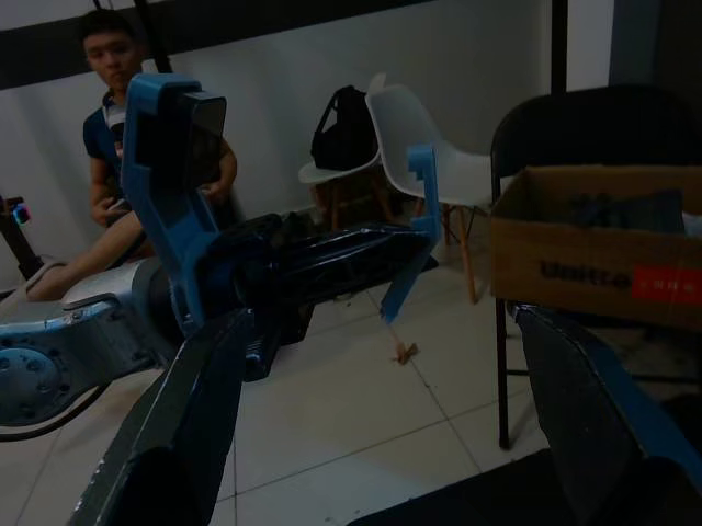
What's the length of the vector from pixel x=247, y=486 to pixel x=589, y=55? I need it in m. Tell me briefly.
Straight line: 1.359 m.
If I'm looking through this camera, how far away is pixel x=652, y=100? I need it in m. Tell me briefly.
0.988 m.
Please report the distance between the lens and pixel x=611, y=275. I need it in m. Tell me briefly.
Around 0.779 m.
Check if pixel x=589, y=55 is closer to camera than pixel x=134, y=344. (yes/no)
No
